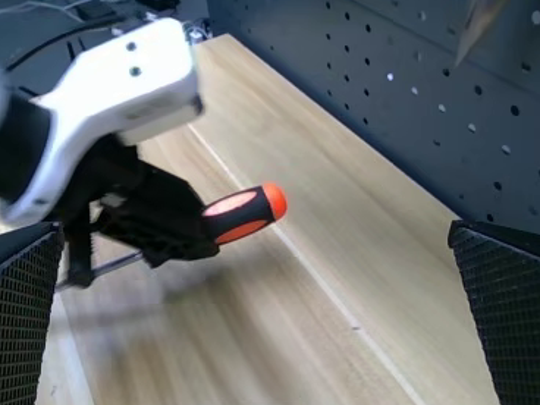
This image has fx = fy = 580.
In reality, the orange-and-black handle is 0.025 m wide.
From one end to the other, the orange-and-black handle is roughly 0.049 m.
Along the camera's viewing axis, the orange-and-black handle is 0.335 m out.
